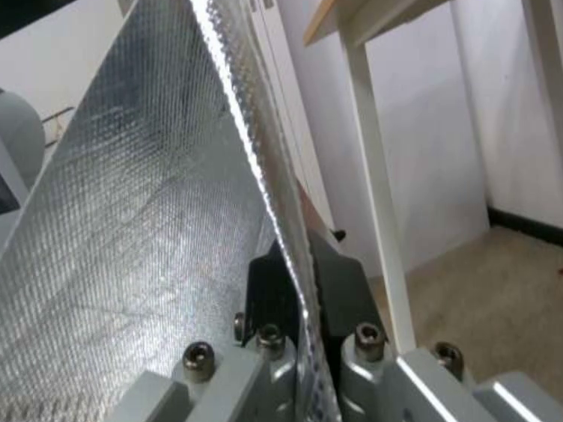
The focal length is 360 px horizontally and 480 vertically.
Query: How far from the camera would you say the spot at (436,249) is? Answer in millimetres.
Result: about 1455 mm
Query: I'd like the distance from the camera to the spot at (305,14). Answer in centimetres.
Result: about 131.2 cm
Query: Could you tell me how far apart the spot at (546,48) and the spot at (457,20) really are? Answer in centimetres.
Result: about 48.4 cm
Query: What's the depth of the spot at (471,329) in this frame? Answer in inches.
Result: about 40.5 in
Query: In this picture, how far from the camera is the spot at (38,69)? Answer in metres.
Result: about 2.830 m
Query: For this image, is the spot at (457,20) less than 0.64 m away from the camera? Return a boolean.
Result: false
